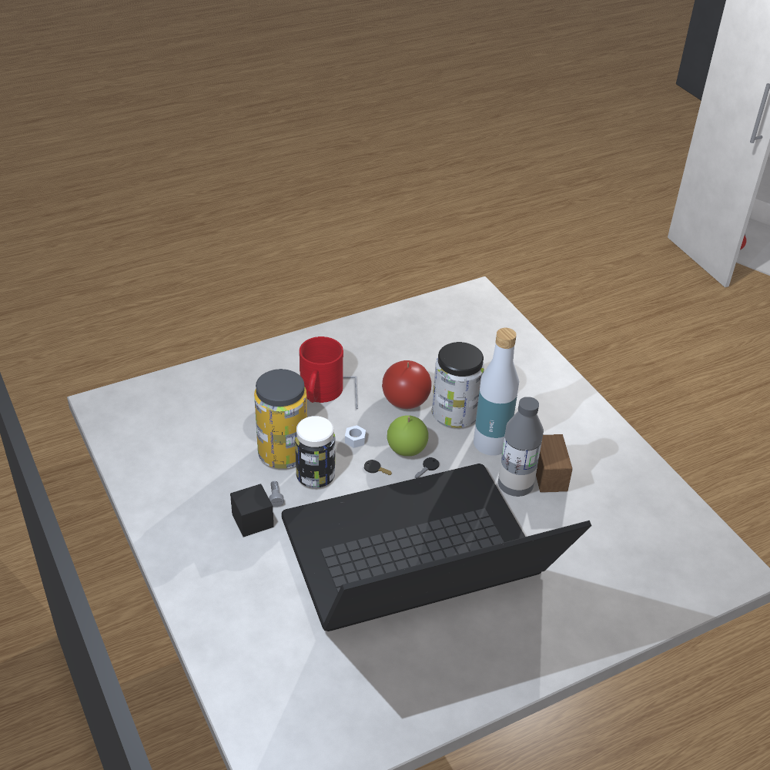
<question>I'm checking: the spot at (329, 504) further than 3 ft from the camera? (yes/no)</question>
<answer>yes</answer>
<question>how far away is the bottle near (497, 396) from the camera in this shot</question>
<answer>5.5 ft.</answer>
<question>How far is the spot at (209, 471) located from the nut near (357, 433)?</question>
<answer>Approximately 0.8 ft.</answer>
<question>How far does the camera sit from the spot at (436, 590)?</question>
<answer>It's about 4.8 ft away.</answer>
<question>The jar near (315, 452) — depth?</question>
<answer>Looks like 5.4 ft.</answer>
<question>how far is the jar near (315, 452) from the bottle near (497, 396) in real life</question>
<answer>Estimated: 1.0 ft.</answer>
